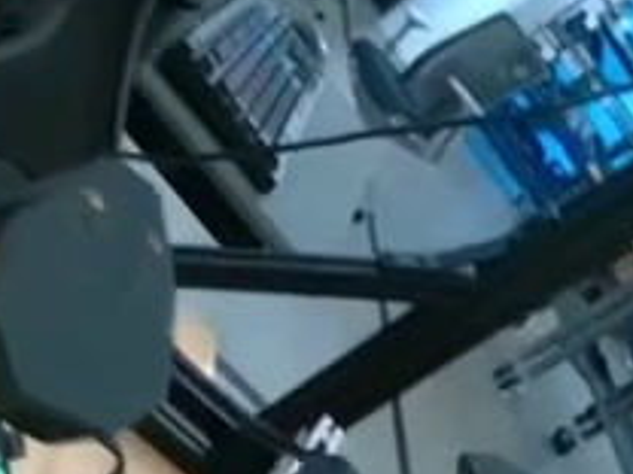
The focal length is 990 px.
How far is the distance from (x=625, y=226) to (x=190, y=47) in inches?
17.26

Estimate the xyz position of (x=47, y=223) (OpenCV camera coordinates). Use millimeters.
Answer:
(-73, -3, 269)

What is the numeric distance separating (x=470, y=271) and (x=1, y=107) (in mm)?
330

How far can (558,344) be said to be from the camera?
4.930 meters

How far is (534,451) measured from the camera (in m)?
4.526

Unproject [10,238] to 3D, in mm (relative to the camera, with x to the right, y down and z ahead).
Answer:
(-81, 1, 262)

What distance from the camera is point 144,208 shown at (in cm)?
29.4

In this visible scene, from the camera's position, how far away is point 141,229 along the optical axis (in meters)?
0.291

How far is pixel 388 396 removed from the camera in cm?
62.4

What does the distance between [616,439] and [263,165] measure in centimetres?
387.7

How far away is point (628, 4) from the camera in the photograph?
4.787 meters

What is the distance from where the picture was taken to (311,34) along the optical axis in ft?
4.443

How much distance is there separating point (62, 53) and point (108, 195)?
7.4 cm

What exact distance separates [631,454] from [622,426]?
0.145 m

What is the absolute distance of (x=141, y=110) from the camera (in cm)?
84.7

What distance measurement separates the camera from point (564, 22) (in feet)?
15.952

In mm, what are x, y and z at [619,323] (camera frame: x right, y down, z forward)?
(1484, 431, 4834)
